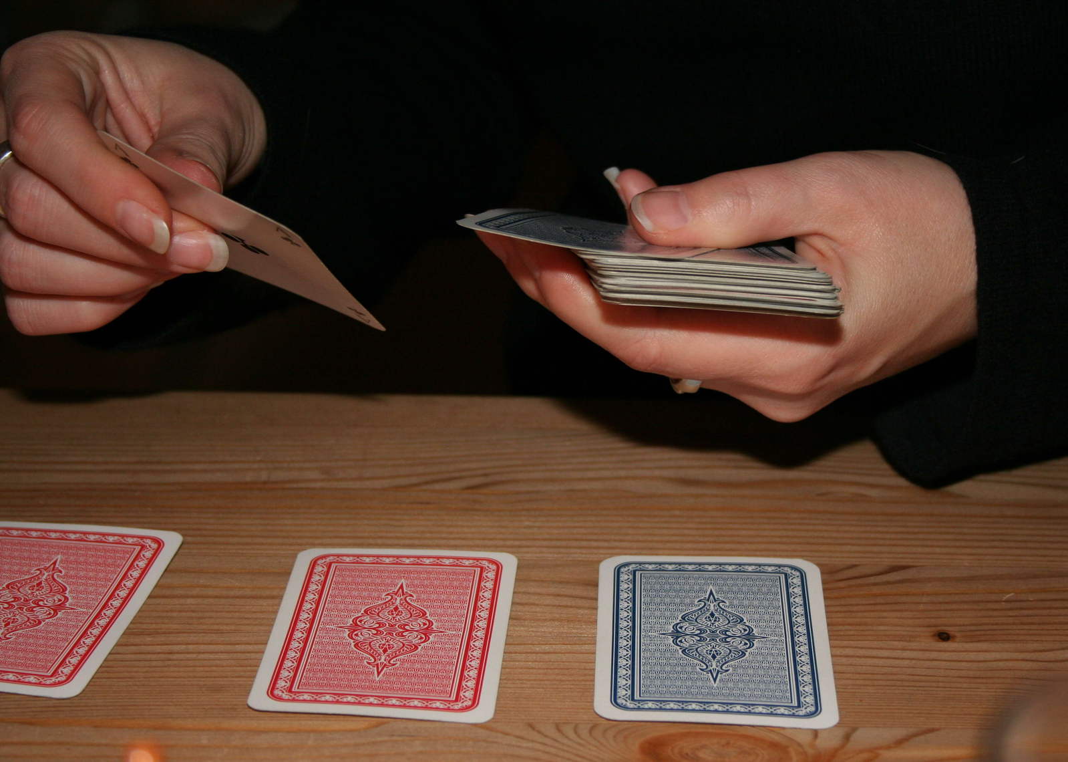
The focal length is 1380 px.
what depth is the point at (990,248) at
Roughly is fine.
Roughly 379 millimetres.
Does the gap between the lens and the red playing card @ (390,635) exceed 700 millimetres? Write 1 for yes and 0 for no.
0
How far off is the blue playing card @ (715,642) from whoever took this picture? Roughly is fine.
Roughly 367 millimetres.
Estimate depth: the point at (682,238). Roughly is fine.
Roughly 365 millimetres.
Compute the depth of the point at (362,221) in camera coordinates. Roughly is fine.
Roughly 505 millimetres.
I need the actual distance from the blue playing card @ (715,642) to the red playing card @ (390,635), not the on-screen one. Roughly is fine.
Roughly 88 millimetres.
Work out how far the point at (785,361) is from the camera's viewpoint. Roughly is fine.
Roughly 385 millimetres.
